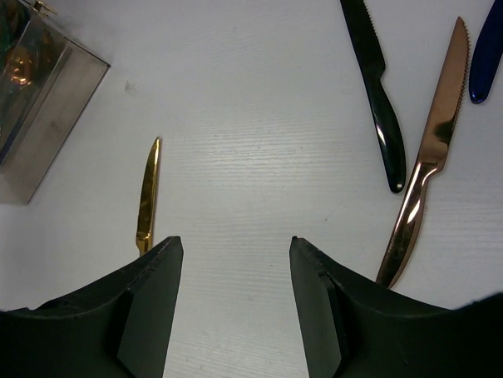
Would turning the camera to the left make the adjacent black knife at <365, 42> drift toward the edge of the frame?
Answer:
Yes
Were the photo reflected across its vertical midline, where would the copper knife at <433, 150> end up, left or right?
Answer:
Left
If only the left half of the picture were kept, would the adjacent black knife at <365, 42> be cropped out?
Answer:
Yes
